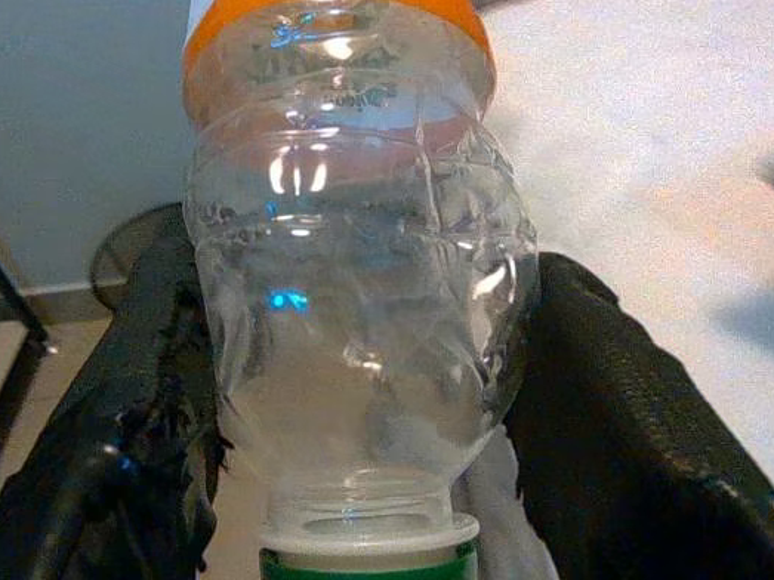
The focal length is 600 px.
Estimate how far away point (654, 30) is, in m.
0.501
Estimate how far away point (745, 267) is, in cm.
31.6
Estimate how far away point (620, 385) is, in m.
0.064
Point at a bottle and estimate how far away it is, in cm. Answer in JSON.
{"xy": [363, 233], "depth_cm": 7.3}
